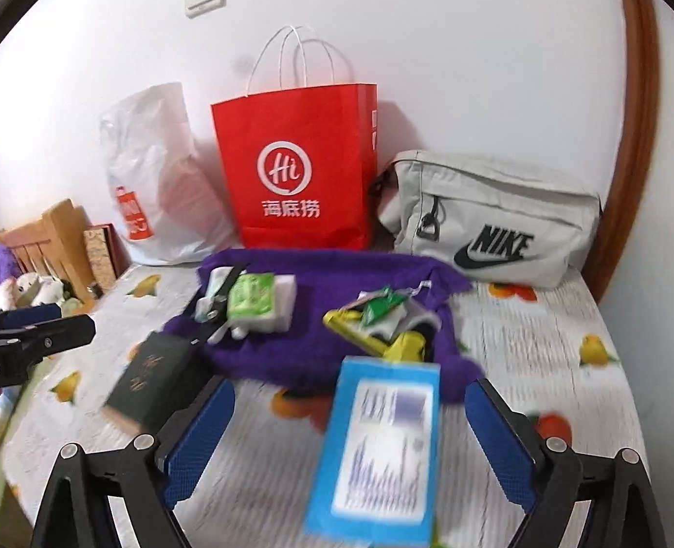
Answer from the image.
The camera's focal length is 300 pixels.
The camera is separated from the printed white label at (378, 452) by 189 millimeters.
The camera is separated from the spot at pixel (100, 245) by 722 millimeters.
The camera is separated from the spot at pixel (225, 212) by 515 millimeters.
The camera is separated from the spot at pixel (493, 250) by 382 millimeters.
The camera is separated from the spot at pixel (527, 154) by 425 millimeters.
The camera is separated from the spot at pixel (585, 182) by 413 millimeters.
